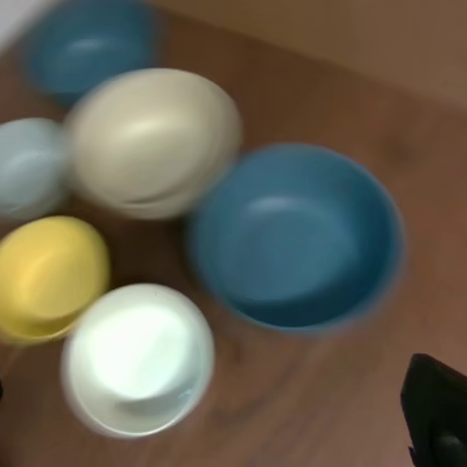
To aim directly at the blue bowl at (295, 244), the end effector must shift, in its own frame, down.
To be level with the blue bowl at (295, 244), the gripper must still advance 0.30 m.
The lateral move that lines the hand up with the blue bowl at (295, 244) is 0.10 m right.
